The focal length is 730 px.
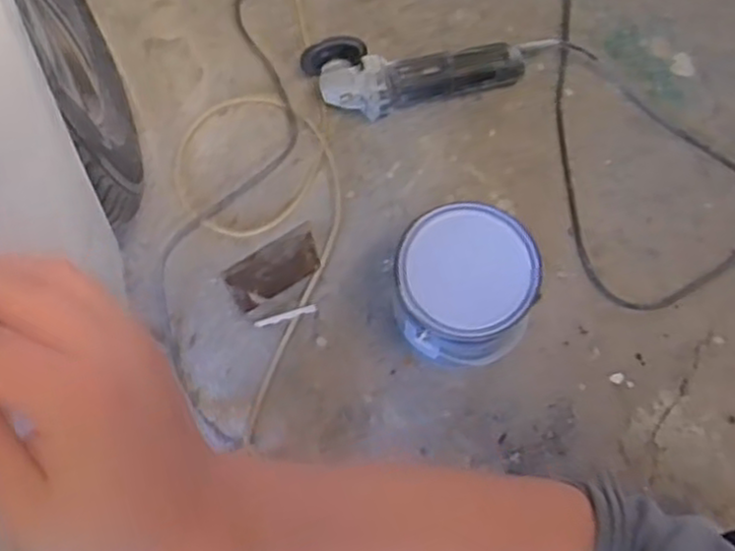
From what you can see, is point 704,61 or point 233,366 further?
point 704,61

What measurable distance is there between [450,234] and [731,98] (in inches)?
22.24

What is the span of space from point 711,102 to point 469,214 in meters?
0.521

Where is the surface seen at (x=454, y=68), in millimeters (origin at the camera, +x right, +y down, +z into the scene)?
(116, -277, 974)

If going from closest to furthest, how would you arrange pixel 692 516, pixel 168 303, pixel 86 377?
pixel 86 377 → pixel 692 516 → pixel 168 303

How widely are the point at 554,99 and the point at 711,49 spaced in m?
0.254

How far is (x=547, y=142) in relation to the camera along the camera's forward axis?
100.4 centimetres

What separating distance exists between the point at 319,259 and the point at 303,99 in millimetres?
243

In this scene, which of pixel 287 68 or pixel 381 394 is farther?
pixel 287 68

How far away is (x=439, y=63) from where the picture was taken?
98.3cm

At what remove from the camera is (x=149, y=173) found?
1.017 m

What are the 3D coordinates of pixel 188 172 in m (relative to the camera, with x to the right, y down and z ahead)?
(-0.250, -0.144, 1.020)

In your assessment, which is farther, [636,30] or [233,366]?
[636,30]

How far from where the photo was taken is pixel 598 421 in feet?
2.917

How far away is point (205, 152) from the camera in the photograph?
3.375 ft

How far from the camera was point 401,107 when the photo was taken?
1017 millimetres

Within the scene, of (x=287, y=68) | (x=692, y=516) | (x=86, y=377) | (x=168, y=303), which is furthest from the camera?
(x=287, y=68)

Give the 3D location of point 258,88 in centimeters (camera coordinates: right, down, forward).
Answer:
(-15.8, -27.3, 106.1)

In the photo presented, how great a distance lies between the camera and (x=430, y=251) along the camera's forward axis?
78.9cm

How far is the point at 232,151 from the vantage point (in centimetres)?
102.9

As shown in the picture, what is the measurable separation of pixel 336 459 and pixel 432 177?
40.0 cm

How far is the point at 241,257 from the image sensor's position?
3.207 feet

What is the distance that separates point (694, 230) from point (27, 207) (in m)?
0.824
